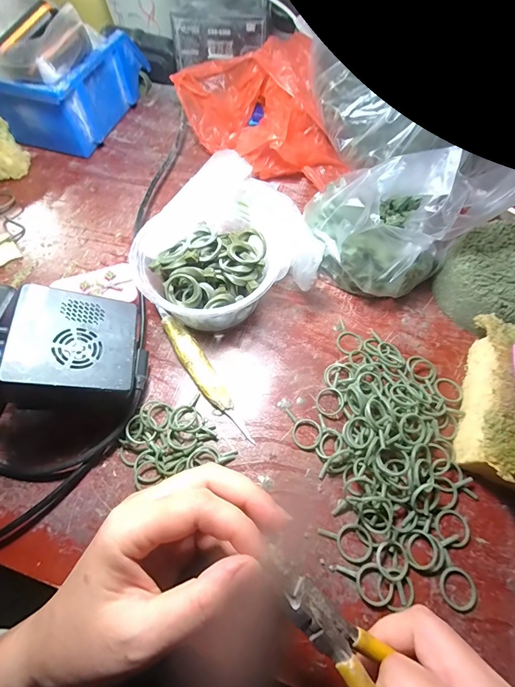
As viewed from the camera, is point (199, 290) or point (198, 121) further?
point (198, 121)

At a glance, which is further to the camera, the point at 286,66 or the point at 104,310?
the point at 286,66

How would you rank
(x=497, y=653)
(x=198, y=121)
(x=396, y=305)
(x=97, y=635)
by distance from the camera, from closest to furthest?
(x=97, y=635)
(x=497, y=653)
(x=396, y=305)
(x=198, y=121)

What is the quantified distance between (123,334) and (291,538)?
7.20 inches

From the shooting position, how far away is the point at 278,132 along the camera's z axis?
13.49 inches

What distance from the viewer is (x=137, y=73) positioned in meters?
0.453

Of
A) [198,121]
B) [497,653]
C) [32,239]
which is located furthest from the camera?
[198,121]

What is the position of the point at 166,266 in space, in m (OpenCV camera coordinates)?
(-0.074, -0.062, 0.269)

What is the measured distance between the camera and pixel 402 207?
1.070ft

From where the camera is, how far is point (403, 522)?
227 millimetres

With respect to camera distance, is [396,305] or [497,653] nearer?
[497,653]

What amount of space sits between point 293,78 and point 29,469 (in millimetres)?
460

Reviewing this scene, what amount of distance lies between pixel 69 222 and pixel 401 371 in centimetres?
36.7

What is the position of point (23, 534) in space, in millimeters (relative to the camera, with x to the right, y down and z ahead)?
(-157, 128, 223)

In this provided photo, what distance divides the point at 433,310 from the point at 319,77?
29.2 centimetres

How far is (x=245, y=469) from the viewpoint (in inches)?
9.60

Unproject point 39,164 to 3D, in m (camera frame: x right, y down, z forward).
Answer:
(-0.264, -0.216, 0.403)

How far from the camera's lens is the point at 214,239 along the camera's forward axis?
275 mm

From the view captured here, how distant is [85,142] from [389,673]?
20.83 inches

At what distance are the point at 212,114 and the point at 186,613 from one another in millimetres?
471

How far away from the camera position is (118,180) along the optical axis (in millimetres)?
390

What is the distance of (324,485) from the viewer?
0.786 ft

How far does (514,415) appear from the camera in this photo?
0.222 meters
